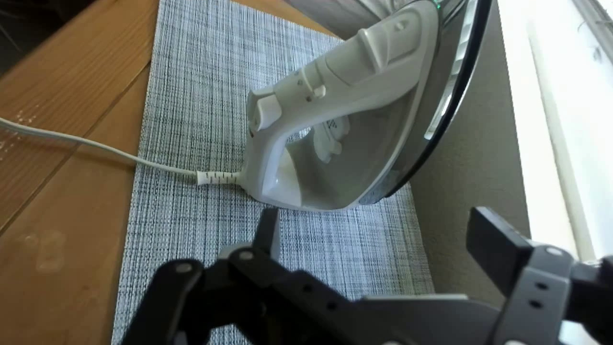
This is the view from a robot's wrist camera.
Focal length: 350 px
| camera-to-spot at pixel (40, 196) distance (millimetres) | 267 |
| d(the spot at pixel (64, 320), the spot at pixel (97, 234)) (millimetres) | 62 |
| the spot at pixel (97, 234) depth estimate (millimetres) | 274 |
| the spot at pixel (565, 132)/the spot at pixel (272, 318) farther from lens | spot at pixel (565, 132) |
